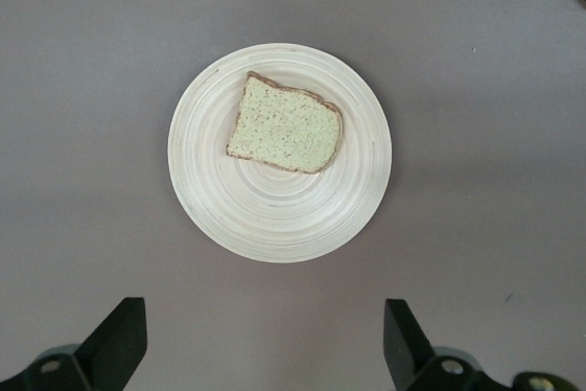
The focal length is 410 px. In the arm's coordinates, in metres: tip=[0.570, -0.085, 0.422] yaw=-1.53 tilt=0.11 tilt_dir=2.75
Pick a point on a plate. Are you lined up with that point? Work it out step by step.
Plate: at (270, 214)
Where the gripper would land: (295, 162)
Offset right in the image ≈ -0.039 m
Offset up in the image ≈ -0.079 m
Image right, in the arm's axes = (cos(yaw), sin(yaw)) = (cos(-1.53), sin(-1.53)) = (0.041, -0.999)
Image up, in the arm's axes = (-sin(yaw), cos(yaw)) = (0.999, 0.041)
Move = offset right * image right + offset up * image up = -0.039 * (0.041, -0.999) + (-0.079) * (0.999, 0.041) = (-0.081, 0.036) m
New position = tip + move = (0.570, -0.085) + (-0.081, 0.036) = (0.489, -0.049) m
Distance to move = sqrt((-0.081)^2 + 0.036^2) = 0.089 m
Lined up (within 0.02 m)? 0.089 >= 0.02, so no
